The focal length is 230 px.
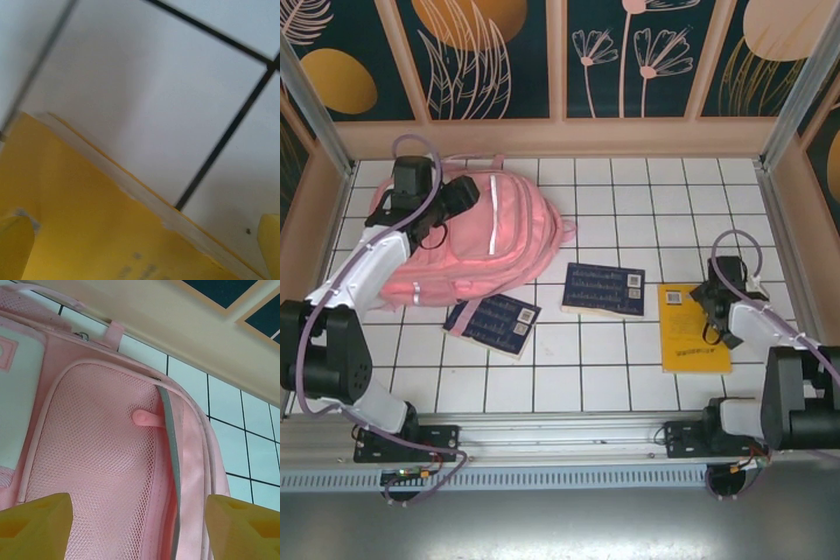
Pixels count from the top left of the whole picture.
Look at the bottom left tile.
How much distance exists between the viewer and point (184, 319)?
392 millimetres

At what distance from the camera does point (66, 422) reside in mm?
173

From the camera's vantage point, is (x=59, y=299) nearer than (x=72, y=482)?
No

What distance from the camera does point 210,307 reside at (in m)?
0.372

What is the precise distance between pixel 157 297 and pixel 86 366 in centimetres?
23.1

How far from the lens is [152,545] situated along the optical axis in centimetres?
17.4

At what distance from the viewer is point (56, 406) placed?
0.175 metres

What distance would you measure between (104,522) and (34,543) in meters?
0.110

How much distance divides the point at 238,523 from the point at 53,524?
5.8 centimetres

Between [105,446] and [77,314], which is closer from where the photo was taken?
[105,446]

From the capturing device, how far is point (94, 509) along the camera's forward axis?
0.535 feet

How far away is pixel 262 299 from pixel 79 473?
375 mm

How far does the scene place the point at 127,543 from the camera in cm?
16.7

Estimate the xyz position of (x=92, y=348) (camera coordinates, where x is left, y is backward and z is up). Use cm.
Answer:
(4.4, -21.3, 6.6)

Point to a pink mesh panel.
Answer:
(95, 455)

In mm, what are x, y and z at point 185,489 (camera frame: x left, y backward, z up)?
(-38, -194, -58)

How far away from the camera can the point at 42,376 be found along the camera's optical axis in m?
0.182

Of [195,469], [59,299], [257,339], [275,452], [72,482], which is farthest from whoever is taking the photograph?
[275,452]
